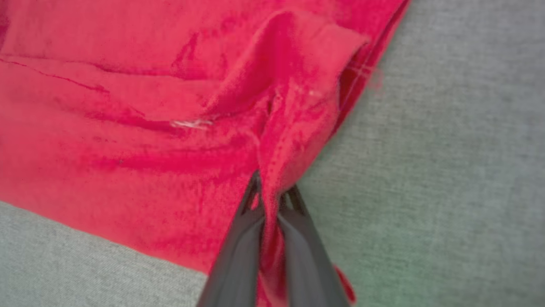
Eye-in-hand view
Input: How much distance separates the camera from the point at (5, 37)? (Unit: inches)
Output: Around 5.6 in.
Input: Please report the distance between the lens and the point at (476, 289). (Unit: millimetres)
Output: The camera is 91 mm from the point at (476, 289).
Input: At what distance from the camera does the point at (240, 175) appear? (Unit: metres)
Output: Estimated at 0.106 m.
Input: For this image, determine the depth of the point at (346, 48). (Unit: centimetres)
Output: 8.5 cm.
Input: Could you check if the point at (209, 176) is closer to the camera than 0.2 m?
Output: yes
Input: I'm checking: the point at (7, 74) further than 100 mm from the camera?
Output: yes
